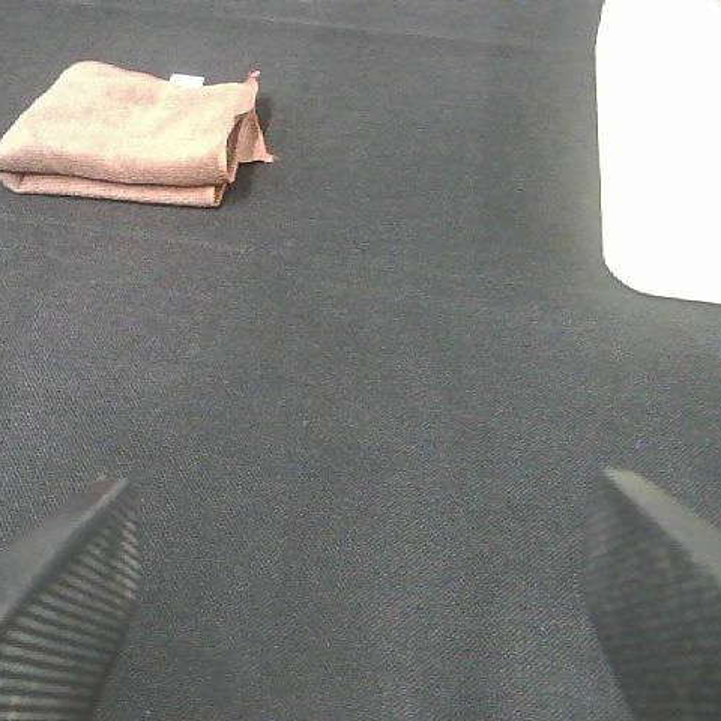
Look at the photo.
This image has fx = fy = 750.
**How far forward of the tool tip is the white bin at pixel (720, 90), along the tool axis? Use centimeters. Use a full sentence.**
The forward distance from the fingertips along the gripper's axis to the white bin at pixel (720, 90) is 26.0 cm.

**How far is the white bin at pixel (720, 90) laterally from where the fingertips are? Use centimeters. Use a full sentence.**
Lining my fingers up with the white bin at pixel (720, 90) takes a sideways move of 17.1 cm right.

